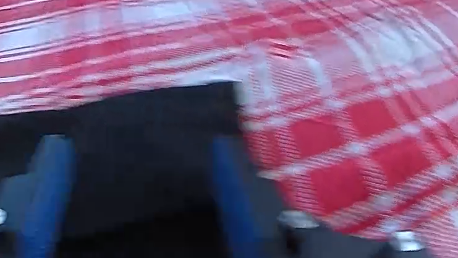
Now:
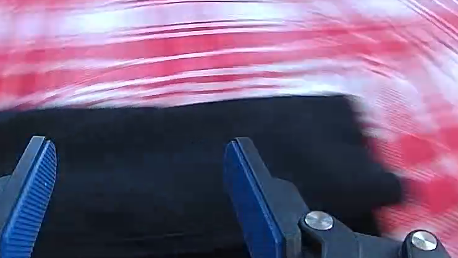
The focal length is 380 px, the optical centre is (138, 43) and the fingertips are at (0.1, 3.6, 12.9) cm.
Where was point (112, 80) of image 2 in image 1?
[25, 90]
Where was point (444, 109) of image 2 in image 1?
[360, 86]
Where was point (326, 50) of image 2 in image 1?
[233, 39]
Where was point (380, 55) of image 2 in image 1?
[293, 37]
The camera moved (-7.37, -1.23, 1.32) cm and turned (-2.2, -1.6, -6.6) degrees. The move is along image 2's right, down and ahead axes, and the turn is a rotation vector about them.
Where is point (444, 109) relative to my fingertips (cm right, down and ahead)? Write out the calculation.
Match in image 1: (360, 86)
Lens distortion: too large to triangulate
Depth ≈ 21.2 cm
Right of the camera ≈ 22.9 cm
Down from the camera ≈ 4.9 cm
From the fingertips = (right, down, depth) - fingertips = (22.9, 4.9, 21.2) - (0.1, 3.6, 12.9) = (22.8, 1.3, 8.3) cm
Between the fingers? no
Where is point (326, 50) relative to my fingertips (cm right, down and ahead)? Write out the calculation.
Match in image 1: (233, 39)
Lens distortion: too large to triangulate
Depth ≈ 30.3 cm
Right of the camera ≈ 16.4 cm
Down from the camera ≈ 0.6 cm
From the fingertips = (right, down, depth) - fingertips = (16.4, 0.6, 30.3) - (0.1, 3.6, 12.9) = (16.3, -3.0, 17.4) cm
Between the fingers? no
